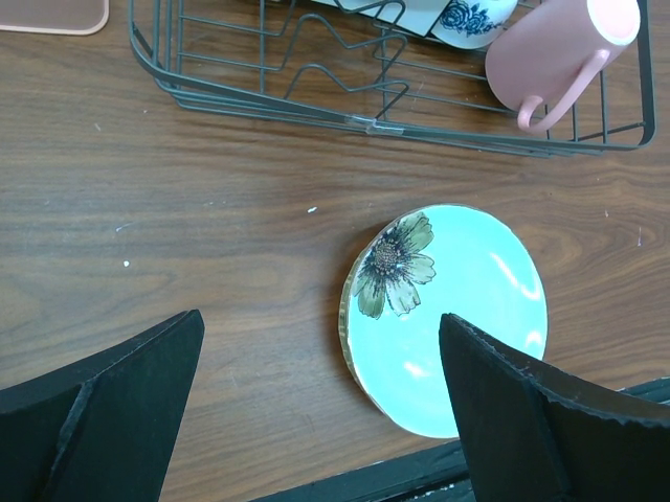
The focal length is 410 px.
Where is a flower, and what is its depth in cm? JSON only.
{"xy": [394, 266], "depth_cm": 34.8}
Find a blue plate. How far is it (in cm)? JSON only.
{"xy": [445, 258], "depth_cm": 36.8}
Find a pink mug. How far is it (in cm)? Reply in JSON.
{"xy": [548, 58], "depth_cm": 33.9}
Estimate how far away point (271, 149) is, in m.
0.34
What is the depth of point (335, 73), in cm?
36.8
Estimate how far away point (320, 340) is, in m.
0.35
